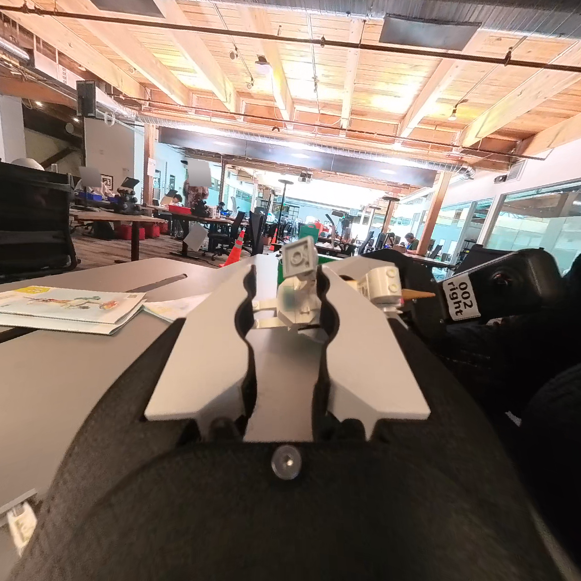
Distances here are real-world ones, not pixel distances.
Q1. Let me check the distance from the spot at pixel (396, 422) to the spot at pixel (528, 51).
A1. around 462.2cm

Q2. Which of the two, the spot at pixel (62, 228) or the spot at pixel (396, 422), is further from the camera?
A2. the spot at pixel (62, 228)

Q3. how far away is the spot at pixel (556, 415) from the camera in this shot
A3. around 20.1cm

